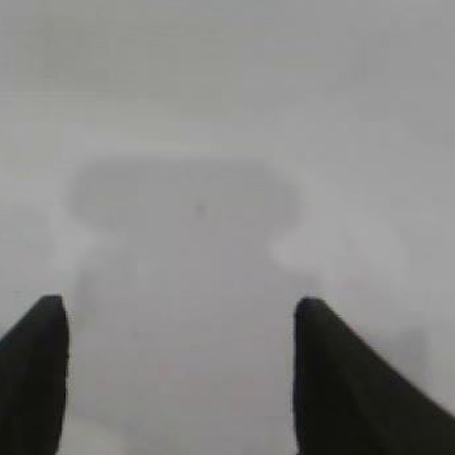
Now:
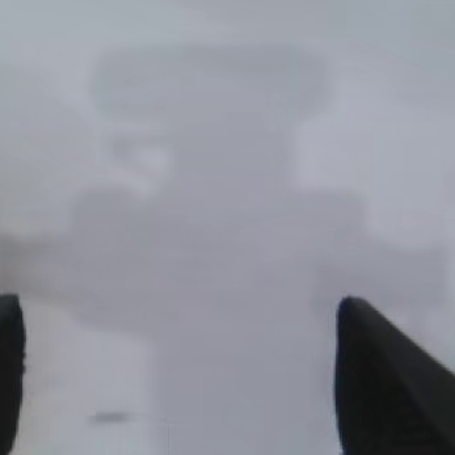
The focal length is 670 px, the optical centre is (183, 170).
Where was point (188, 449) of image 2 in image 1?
out of view
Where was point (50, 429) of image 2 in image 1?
out of view
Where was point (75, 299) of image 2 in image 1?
out of view
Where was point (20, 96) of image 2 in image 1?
out of view
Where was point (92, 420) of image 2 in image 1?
out of view
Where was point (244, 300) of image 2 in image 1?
out of view
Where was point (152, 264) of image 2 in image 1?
out of view
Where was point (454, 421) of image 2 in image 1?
on the gripper
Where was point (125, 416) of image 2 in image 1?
out of view
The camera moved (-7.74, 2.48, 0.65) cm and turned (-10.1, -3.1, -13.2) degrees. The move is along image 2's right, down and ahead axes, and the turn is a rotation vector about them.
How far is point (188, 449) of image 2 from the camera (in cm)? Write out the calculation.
In image 1: out of view, so can't triangulate
Depth ≈ 23.9 cm
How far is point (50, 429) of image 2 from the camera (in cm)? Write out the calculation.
In image 1: out of view, so can't triangulate
Depth ≈ 24.1 cm
